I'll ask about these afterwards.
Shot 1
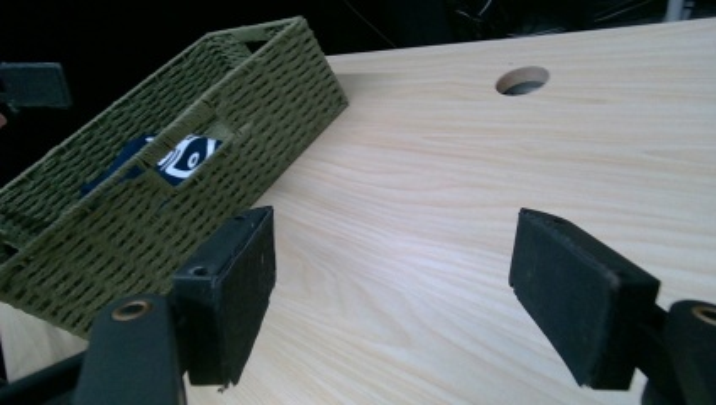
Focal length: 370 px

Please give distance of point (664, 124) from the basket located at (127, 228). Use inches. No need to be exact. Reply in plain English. Straight line: 17 in.
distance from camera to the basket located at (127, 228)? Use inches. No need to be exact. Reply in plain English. It's 13 in away.
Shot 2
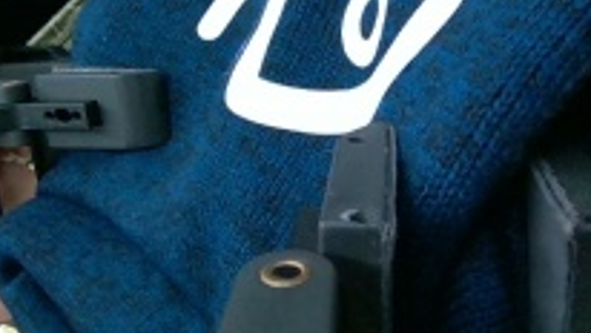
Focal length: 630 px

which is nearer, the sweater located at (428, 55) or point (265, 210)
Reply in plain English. That's the sweater located at (428, 55).
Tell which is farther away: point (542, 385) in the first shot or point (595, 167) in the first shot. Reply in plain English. Looks like point (595, 167) in the first shot.
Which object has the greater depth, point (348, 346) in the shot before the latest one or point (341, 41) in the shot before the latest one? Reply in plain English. Point (341, 41) in the shot before the latest one, I'd say.
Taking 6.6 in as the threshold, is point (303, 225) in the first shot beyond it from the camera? Yes
